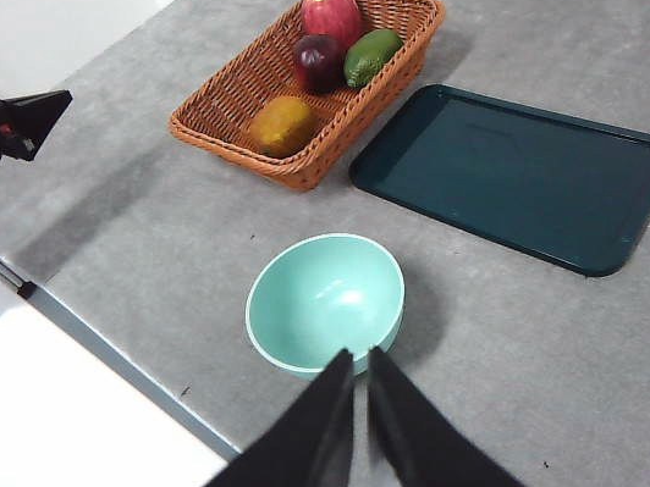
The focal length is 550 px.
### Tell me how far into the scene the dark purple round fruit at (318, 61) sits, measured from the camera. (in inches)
23.4

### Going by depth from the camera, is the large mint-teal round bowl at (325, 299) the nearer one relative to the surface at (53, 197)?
yes

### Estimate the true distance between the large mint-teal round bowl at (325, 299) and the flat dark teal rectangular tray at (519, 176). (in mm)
210

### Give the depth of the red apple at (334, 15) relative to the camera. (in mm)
621

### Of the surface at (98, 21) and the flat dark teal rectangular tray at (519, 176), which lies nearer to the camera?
flat dark teal rectangular tray at (519, 176)

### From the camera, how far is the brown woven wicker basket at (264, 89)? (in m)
0.651

